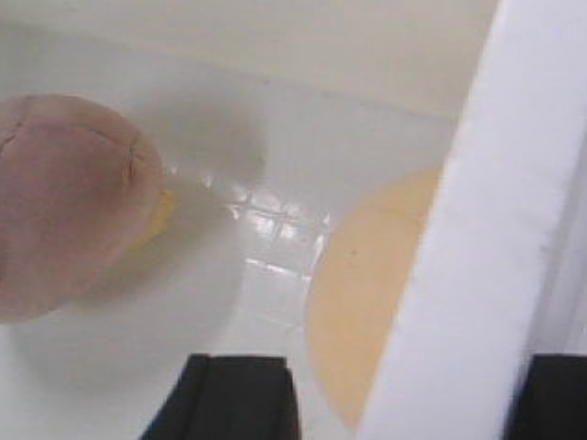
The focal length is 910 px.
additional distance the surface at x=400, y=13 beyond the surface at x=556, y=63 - 18.9 cm
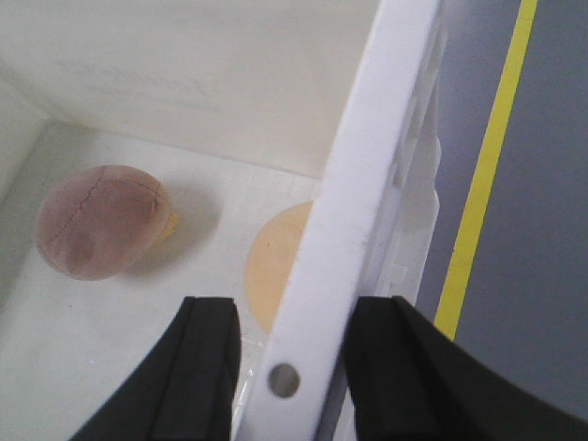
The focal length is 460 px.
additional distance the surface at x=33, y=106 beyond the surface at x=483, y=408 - 35.1 cm
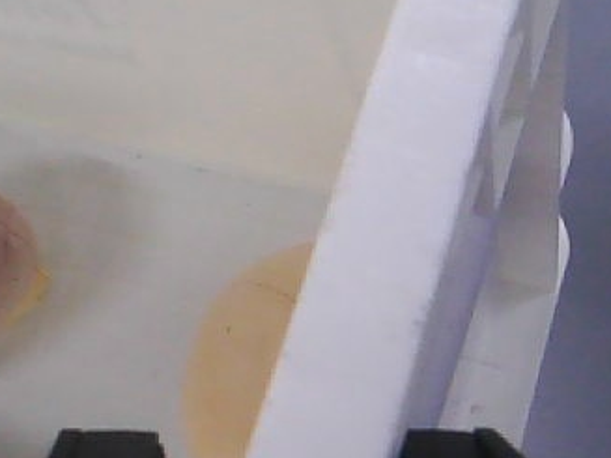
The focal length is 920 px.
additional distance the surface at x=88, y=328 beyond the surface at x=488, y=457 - 24.4 cm
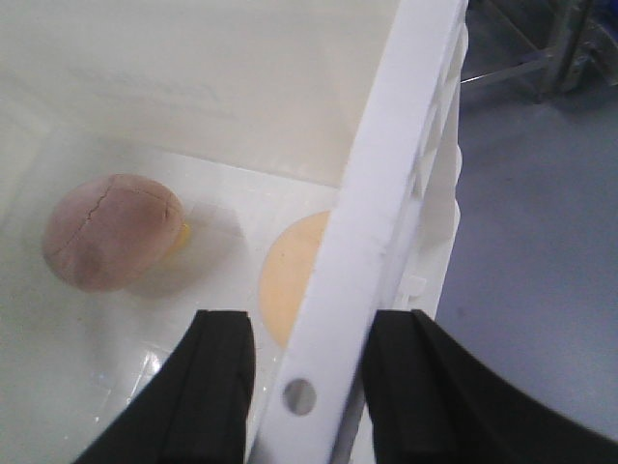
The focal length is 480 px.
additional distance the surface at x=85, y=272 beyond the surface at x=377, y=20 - 13.3 cm
